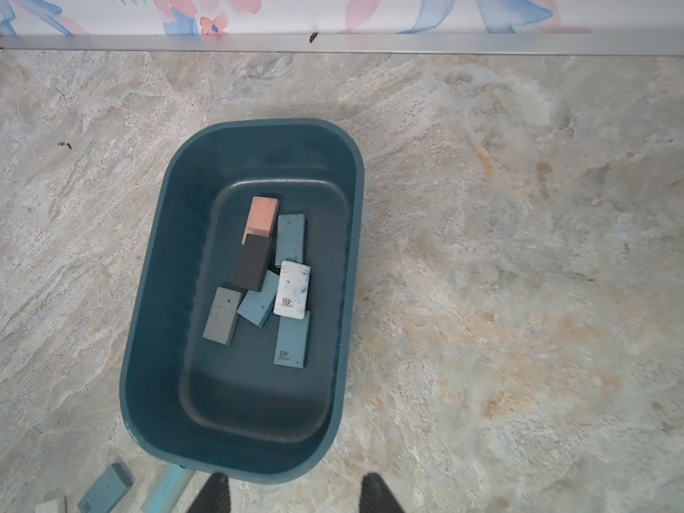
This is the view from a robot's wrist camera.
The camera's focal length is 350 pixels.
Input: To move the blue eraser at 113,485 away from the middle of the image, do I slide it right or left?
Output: Left
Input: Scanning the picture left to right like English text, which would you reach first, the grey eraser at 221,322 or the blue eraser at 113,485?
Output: The blue eraser
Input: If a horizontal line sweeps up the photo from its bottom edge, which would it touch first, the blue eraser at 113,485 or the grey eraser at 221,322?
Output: The blue eraser
